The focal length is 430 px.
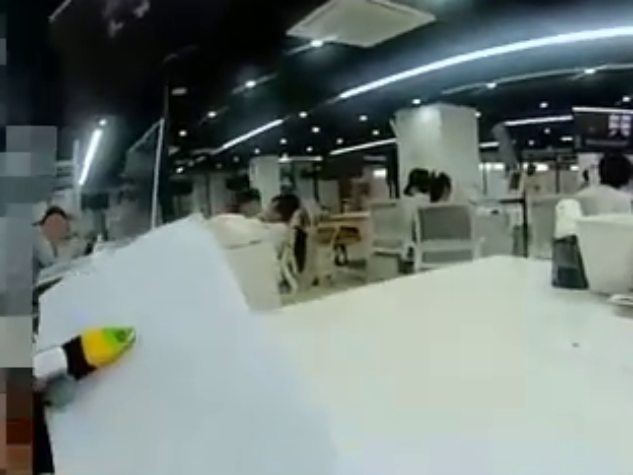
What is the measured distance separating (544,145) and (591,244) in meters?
4.953

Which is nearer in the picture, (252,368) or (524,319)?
(252,368)

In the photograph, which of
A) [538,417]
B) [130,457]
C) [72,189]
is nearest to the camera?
[130,457]

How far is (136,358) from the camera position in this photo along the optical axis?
0.326 metres

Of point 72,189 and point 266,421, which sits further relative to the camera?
point 72,189

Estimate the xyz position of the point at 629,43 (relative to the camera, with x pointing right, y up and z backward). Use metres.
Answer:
(2.938, 2.160, -3.136)

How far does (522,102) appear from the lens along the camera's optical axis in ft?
15.856

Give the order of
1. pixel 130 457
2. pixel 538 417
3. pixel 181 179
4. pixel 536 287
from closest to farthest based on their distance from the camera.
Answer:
1. pixel 130 457
2. pixel 538 417
3. pixel 536 287
4. pixel 181 179

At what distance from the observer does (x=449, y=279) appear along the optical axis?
0.899 metres

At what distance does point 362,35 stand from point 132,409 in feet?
12.192

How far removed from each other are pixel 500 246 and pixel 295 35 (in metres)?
2.530

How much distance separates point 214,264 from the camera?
1.284ft

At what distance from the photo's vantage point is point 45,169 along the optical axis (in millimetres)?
3873

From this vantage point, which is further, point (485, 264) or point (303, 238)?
point (303, 238)

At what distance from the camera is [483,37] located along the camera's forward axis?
3.557m

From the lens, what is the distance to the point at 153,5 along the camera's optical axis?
29.55 inches

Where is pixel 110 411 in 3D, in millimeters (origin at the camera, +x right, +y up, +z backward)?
(-170, -126, -292)

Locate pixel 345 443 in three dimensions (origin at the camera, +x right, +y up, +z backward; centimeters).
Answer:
(2.0, -16.2, -31.1)

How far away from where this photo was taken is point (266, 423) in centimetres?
27.5

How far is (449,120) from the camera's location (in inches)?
198.81

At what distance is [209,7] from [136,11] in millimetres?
2650

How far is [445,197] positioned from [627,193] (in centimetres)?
133.2

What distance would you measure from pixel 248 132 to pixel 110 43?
4.529 metres
